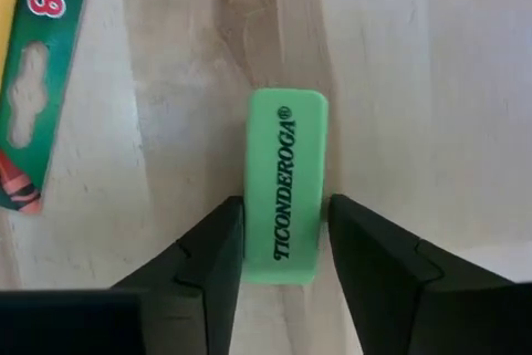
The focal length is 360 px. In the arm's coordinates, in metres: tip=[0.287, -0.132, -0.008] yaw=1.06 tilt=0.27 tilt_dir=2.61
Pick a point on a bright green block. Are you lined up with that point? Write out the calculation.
Bright green block: pixel (284, 167)
Going straight down, the gripper lands at: (293, 215)
Gap right in the image ≈ -0.003 m
Gap up in the image ≈ 0.016 m
Image right, in the arm's axes = (cos(yaw), sin(yaw)) = (cos(1.06), sin(1.06)) = (0.489, 0.872)
Image up, in the arm's axes = (-sin(yaw), cos(yaw)) = (-0.872, 0.489)
Move = gap right × image right + gap up × image up = -0.003 × (0.489, 0.872) + 0.016 × (-0.872, 0.489) = (-0.015, 0.005) m
Goal = tip + move = (0.287, -0.132) + (-0.015, 0.005) = (0.272, -0.127) m
Distance to move = √((-0.015)² + 0.005²) = 0.016 m
Lined up (within 0.02 m)? 0.016 < 0.02, so yes
